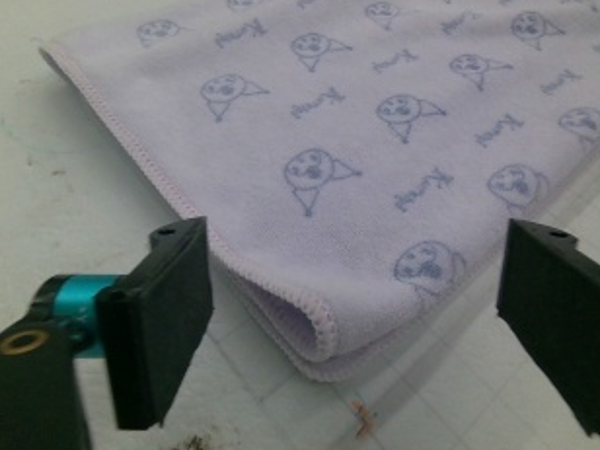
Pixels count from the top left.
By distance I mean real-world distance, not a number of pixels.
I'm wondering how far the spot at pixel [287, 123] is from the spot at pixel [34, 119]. 4.5 in.
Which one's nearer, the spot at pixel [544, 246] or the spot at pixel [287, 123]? The spot at pixel [544, 246].
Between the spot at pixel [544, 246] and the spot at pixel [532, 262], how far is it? 0.2 in.
